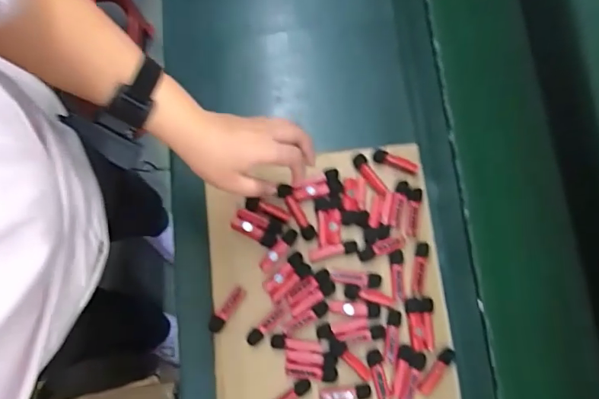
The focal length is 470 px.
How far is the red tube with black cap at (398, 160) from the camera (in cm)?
64.3
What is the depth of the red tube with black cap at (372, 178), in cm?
63.6
